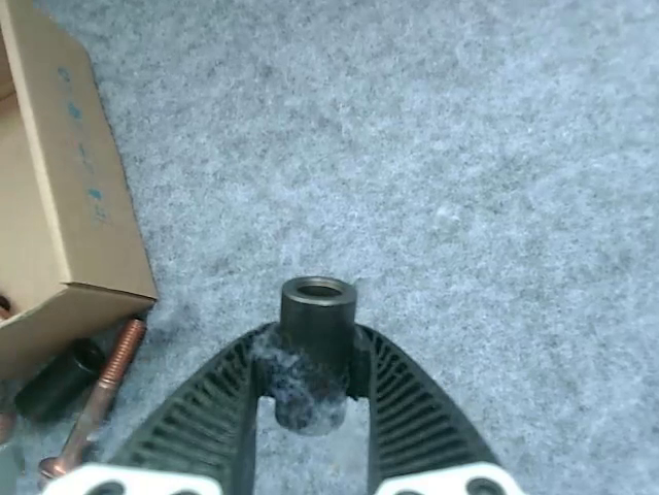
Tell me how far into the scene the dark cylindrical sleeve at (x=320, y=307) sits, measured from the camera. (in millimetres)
101 millimetres.
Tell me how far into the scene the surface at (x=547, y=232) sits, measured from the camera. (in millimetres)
172 millimetres.
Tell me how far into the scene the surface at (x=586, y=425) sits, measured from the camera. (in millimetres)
156 millimetres.
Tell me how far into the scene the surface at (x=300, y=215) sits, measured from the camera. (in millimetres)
199 millimetres.
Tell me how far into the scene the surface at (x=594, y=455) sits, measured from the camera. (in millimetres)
154 millimetres.
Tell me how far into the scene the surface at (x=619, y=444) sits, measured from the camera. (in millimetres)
152 millimetres.
